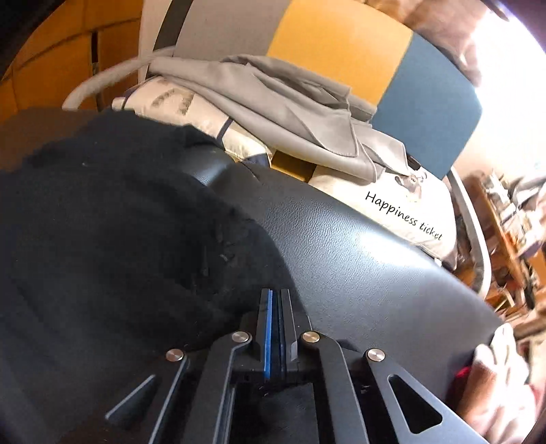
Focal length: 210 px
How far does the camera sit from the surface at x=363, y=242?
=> 20 cm
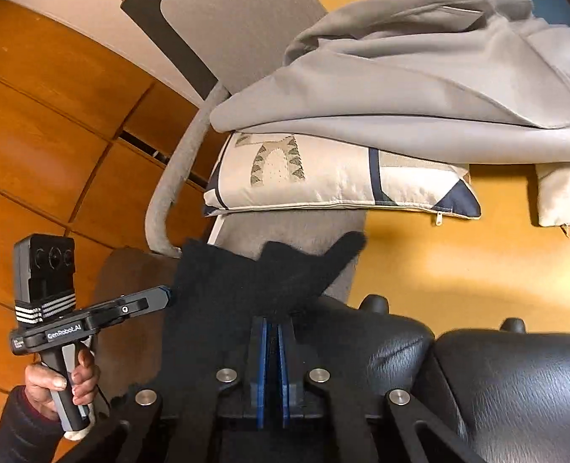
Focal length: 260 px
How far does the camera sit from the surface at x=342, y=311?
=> 15 cm
